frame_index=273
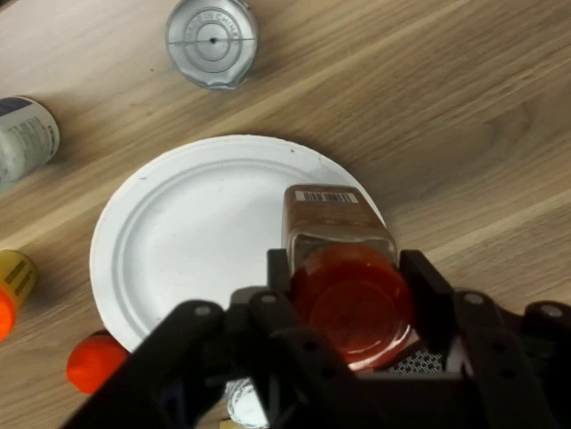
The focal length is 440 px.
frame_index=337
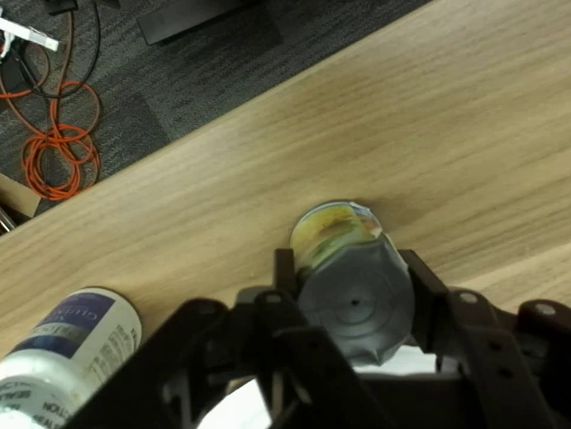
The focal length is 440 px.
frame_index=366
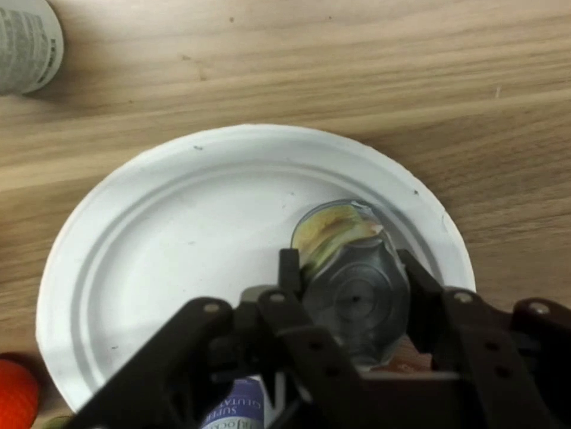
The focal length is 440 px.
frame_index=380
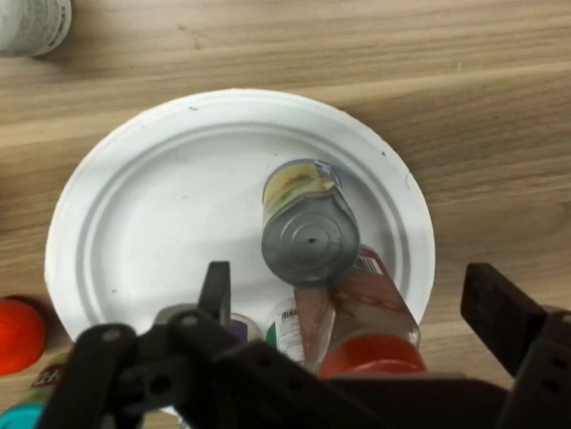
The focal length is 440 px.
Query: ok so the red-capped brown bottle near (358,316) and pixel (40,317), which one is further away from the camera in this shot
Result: Pixel (40,317)
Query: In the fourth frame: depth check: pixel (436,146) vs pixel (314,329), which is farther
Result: Pixel (436,146)
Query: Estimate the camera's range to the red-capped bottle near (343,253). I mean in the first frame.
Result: 5.9 in
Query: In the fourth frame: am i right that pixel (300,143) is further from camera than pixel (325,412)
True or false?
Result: True
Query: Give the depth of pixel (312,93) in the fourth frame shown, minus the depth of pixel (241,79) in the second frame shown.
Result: -38.5 in
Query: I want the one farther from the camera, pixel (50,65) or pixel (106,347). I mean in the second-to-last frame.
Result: Pixel (106,347)
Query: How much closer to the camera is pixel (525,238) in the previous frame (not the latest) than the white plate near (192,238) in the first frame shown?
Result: 3.5 in
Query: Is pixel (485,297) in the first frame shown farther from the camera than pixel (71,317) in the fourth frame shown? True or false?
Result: False
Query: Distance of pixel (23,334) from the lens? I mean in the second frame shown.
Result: 9.1 in
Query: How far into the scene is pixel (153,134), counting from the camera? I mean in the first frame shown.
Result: 11.4 in
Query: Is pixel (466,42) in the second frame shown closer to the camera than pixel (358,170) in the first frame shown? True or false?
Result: True
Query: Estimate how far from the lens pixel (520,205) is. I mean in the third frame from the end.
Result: 8.0 in
